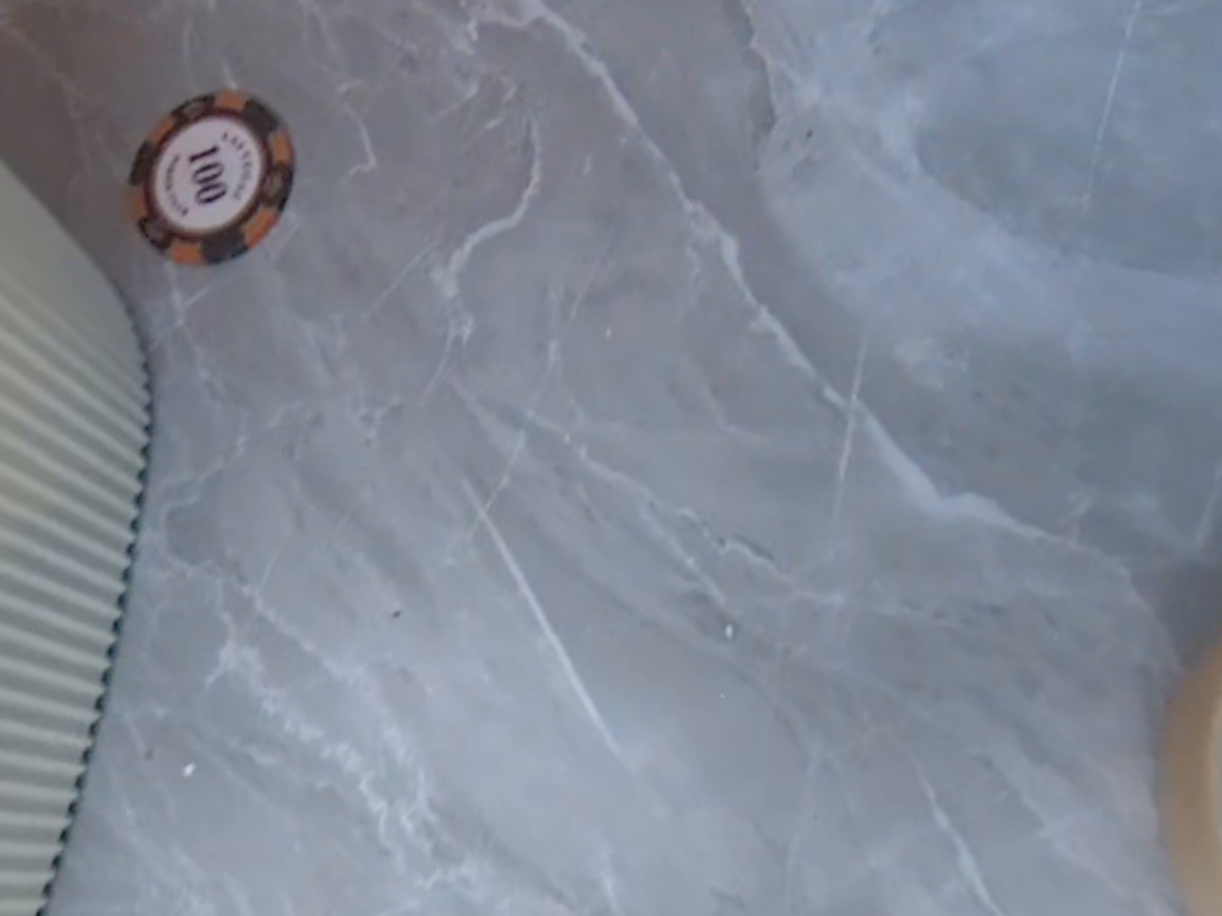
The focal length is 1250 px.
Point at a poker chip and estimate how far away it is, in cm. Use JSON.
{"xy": [216, 164], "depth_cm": 29.2}
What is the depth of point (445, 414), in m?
0.268
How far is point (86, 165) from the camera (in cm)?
30.0
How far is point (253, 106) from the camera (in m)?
0.294
